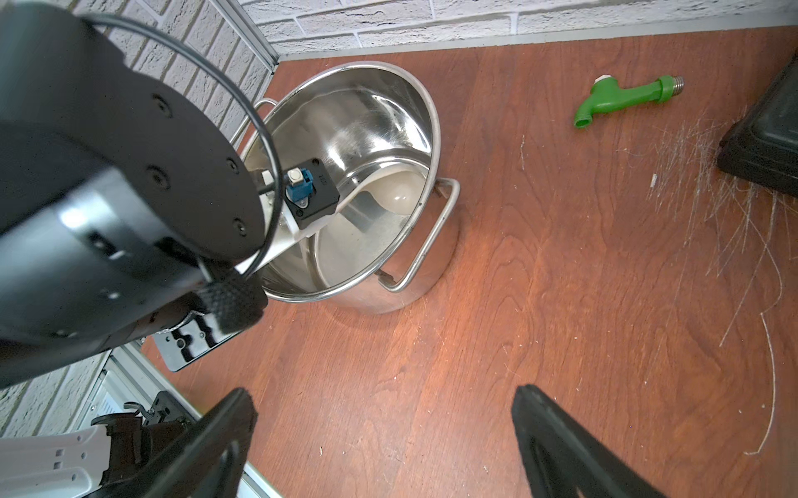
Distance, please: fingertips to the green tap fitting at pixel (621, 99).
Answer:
That's about 445 millimetres.
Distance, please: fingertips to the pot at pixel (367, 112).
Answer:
That's about 389 millimetres.
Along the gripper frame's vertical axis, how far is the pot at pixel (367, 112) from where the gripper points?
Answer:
You'd move 66 millimetres up.
